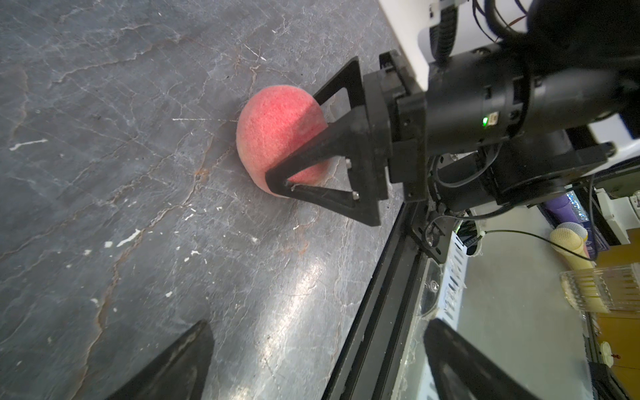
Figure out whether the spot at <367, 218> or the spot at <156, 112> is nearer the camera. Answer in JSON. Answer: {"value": "spot at <367, 218>"}
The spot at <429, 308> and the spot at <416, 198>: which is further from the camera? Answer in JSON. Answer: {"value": "spot at <429, 308>"}
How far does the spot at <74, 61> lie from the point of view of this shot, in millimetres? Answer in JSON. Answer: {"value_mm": 155}
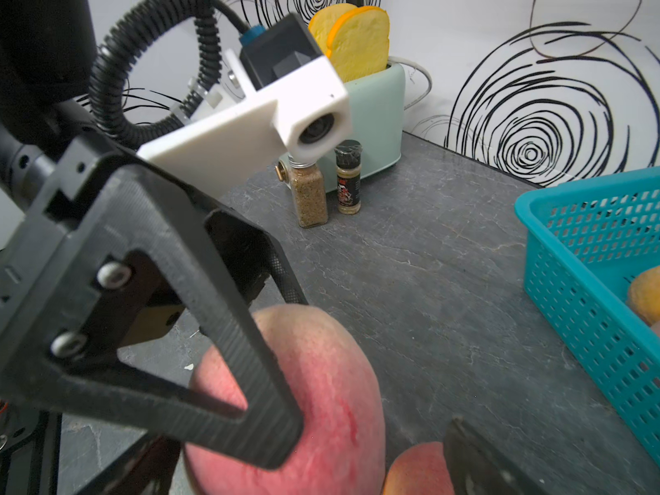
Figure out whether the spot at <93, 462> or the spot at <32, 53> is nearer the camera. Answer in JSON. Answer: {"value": "spot at <32, 53>"}
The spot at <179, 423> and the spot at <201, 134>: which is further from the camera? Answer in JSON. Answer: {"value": "spot at <201, 134>"}
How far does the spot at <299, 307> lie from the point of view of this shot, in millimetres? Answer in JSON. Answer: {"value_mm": 104}
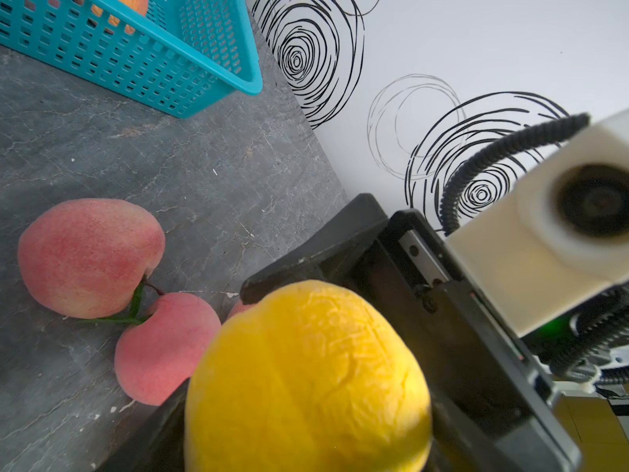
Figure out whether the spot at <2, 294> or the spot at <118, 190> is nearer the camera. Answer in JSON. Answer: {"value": "spot at <2, 294>"}
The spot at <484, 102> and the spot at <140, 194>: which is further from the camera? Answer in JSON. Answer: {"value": "spot at <484, 102>"}
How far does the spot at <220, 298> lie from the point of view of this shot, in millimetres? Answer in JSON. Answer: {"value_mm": 283}
